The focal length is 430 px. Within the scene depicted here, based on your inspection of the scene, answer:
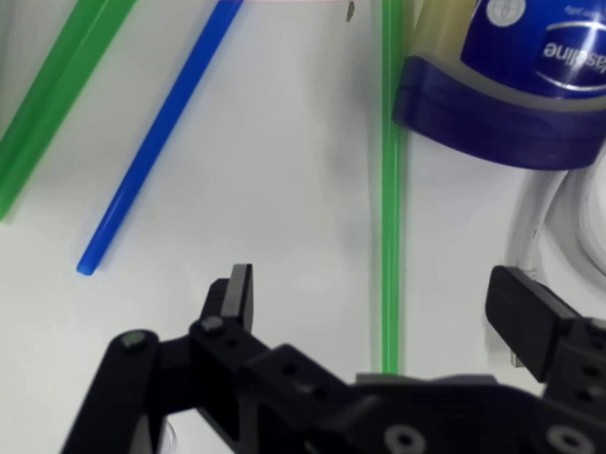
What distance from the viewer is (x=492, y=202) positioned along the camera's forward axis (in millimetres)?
192

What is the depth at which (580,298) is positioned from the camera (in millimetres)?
205

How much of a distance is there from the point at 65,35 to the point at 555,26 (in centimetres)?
17.6

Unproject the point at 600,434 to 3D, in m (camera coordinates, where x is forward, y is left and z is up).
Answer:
(0.072, -0.048, -0.033)

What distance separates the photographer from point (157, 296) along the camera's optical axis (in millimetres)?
208

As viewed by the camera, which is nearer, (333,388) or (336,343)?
(333,388)

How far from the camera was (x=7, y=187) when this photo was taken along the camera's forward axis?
190mm

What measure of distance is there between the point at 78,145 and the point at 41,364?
0.397 ft

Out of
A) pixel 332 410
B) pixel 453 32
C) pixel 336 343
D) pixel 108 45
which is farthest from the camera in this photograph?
pixel 336 343

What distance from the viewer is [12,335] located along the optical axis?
0.217m

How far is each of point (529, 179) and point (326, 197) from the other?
86 millimetres

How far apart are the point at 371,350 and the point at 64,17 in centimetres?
20.1

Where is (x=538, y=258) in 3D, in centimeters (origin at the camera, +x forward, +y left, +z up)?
(19.9, -10.5, -1.4)

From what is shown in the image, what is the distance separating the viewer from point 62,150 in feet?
0.613

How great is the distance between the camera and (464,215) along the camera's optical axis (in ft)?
0.636

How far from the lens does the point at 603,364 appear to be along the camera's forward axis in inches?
3.68

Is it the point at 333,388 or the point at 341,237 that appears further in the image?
the point at 341,237

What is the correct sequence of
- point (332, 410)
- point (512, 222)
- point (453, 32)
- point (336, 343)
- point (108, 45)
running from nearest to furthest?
1. point (332, 410)
2. point (453, 32)
3. point (108, 45)
4. point (512, 222)
5. point (336, 343)

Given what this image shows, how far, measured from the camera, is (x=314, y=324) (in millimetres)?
212

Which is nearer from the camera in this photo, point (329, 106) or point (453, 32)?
point (453, 32)

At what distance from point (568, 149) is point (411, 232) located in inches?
2.76

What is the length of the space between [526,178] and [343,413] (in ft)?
0.497

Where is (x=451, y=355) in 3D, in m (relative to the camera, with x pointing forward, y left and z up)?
(0.216, -0.072, -0.063)
